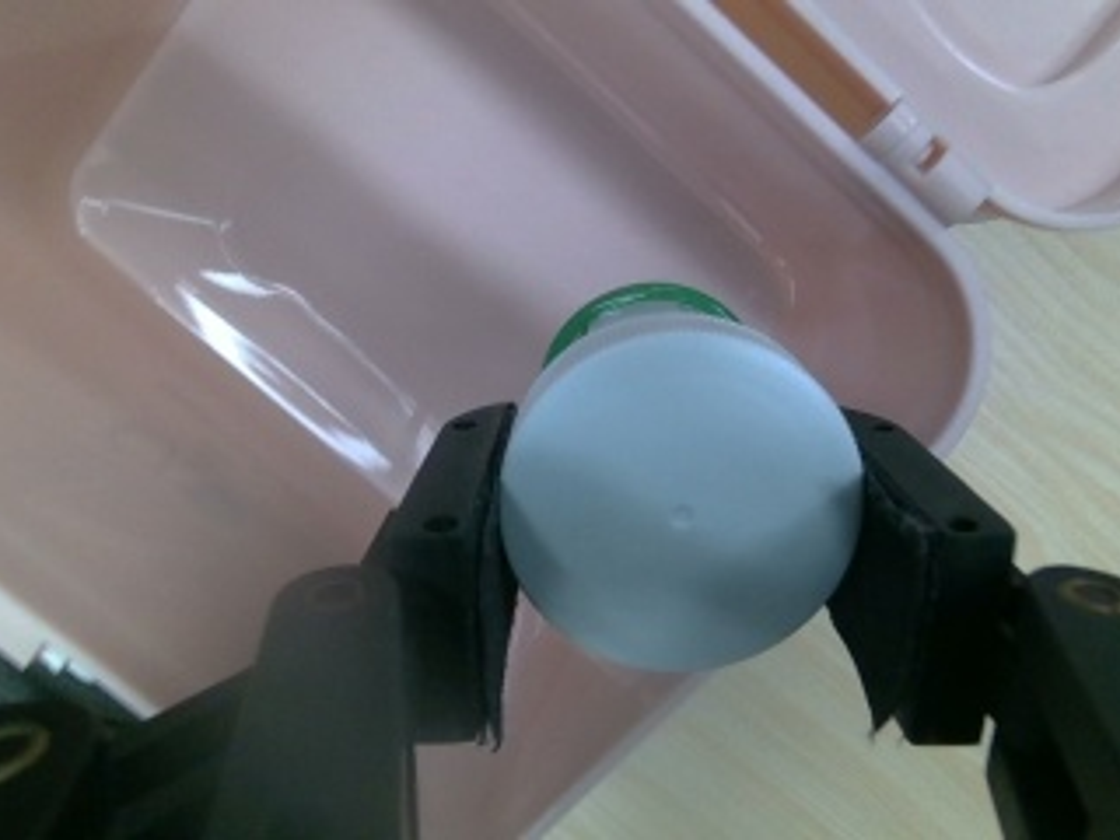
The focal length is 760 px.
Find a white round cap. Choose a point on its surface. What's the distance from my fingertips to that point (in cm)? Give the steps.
Where the fingertips would meet: pixel (657, 463), depth ≈ 11.2 cm
White round cap: pixel (684, 467), depth ≈ 8.3 cm
Ahead = object depth − fingertip depth = 8.3 − 11.2 = -2.9 cm
Right of the fingertips ≈ 0.1 cm
Down from the fingertips ≈ -0.1 cm
Distance = √(ahead² + right² + down²) = √((-2.9)² + 0.1² + (-0.1)²) = 2.9 cm
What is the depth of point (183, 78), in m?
0.236
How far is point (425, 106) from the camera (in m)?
0.235
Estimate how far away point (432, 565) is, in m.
0.074
